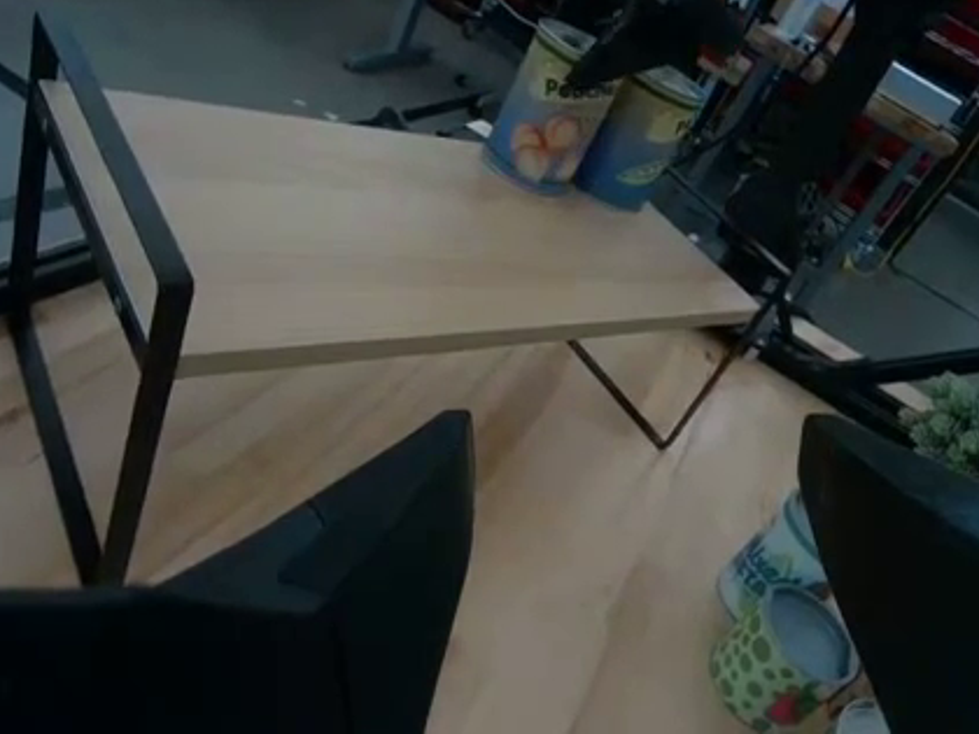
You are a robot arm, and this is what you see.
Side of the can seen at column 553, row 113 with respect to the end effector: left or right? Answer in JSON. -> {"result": "left"}
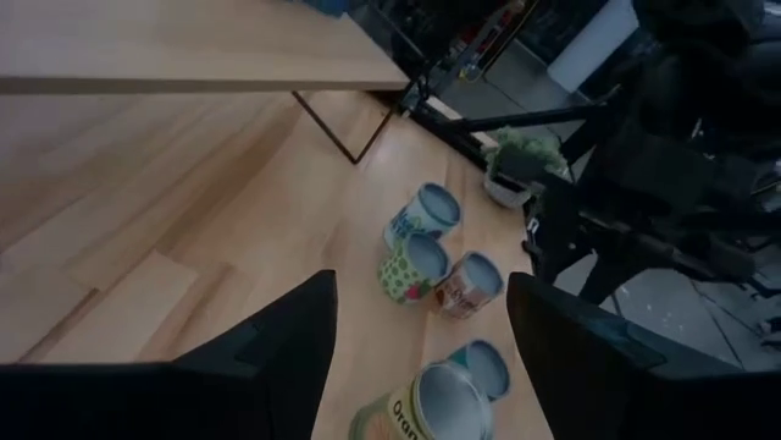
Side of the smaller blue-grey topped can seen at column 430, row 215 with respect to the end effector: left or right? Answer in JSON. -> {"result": "right"}
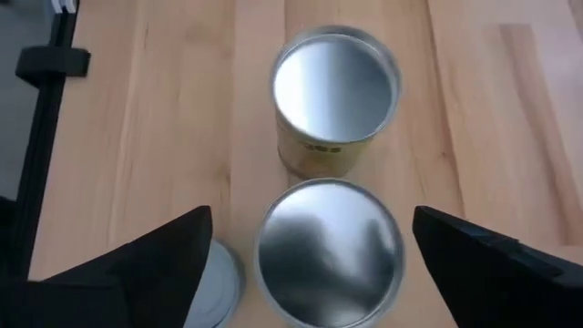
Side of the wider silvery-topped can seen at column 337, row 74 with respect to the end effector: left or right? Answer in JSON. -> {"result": "right"}
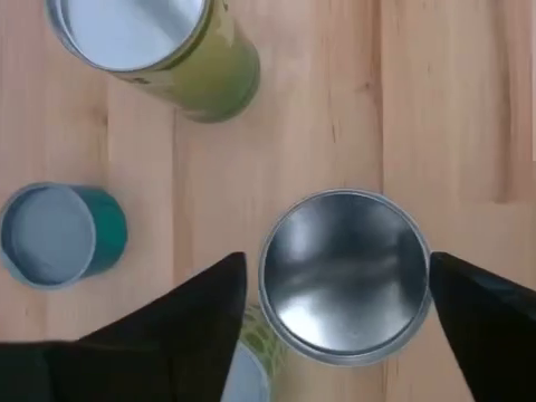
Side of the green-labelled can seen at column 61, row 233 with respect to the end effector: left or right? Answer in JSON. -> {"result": "left"}
